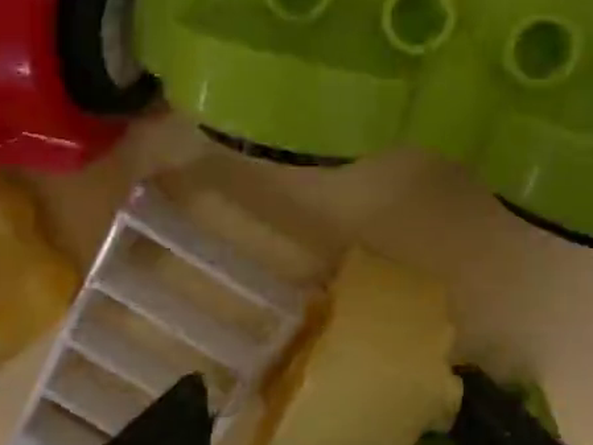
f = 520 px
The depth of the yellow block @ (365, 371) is 8.4 centimeters.
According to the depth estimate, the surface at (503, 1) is 6.4 centimeters from the camera.
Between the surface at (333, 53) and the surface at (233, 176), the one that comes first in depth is the surface at (333, 53).
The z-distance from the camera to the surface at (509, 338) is 10.4 centimeters.
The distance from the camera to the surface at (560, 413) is 10.8 centimeters.
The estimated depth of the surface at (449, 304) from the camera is 10.4 centimeters.
